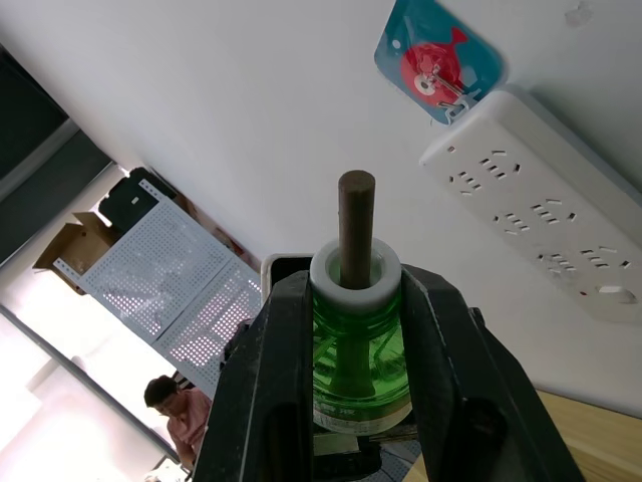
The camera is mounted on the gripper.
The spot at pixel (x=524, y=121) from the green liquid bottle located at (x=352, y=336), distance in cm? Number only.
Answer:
16.6
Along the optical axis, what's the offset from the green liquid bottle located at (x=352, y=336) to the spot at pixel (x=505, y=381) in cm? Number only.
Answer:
-3.0
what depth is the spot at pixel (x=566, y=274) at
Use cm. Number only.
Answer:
26.7
